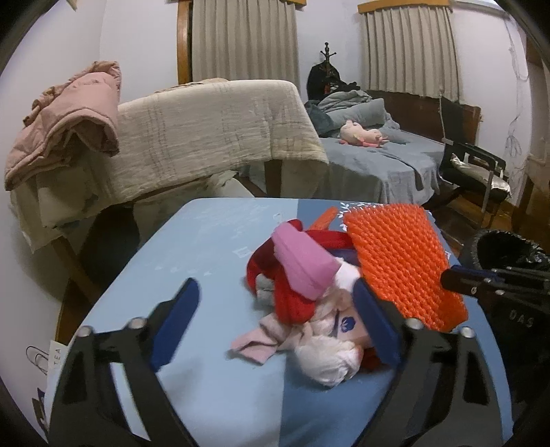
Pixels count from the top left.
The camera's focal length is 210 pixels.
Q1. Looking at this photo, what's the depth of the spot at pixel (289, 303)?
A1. Its depth is about 173 mm.

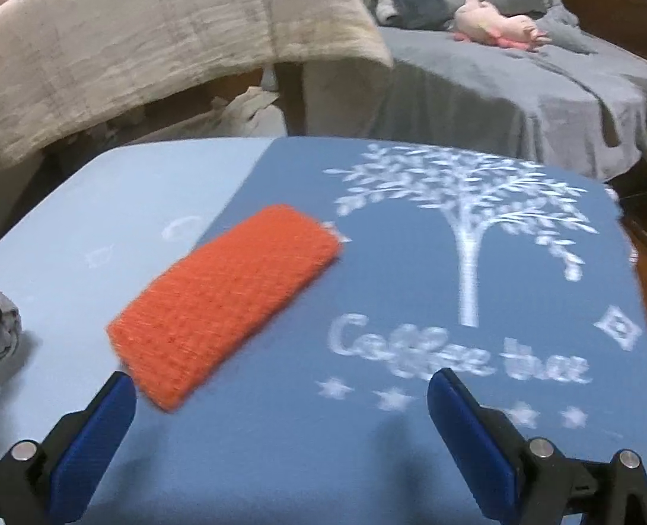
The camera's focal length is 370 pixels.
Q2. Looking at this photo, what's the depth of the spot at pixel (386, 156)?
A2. Its depth is about 288 mm.

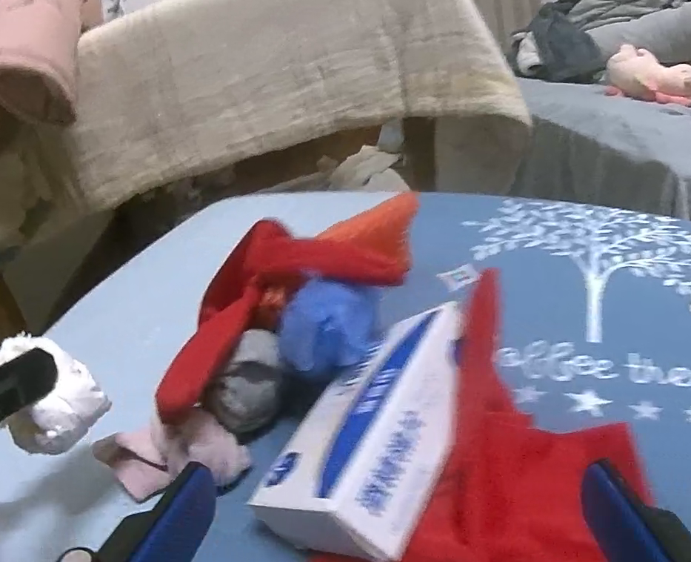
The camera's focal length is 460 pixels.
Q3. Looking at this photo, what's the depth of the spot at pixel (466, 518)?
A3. Its depth is about 139 mm.

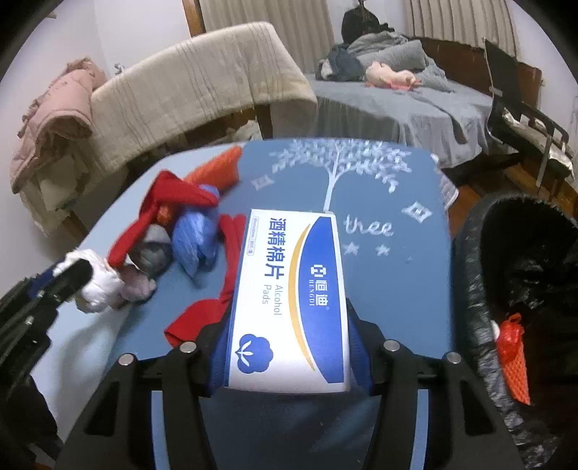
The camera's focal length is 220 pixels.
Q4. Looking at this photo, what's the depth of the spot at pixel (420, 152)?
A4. Its depth is about 281 mm.

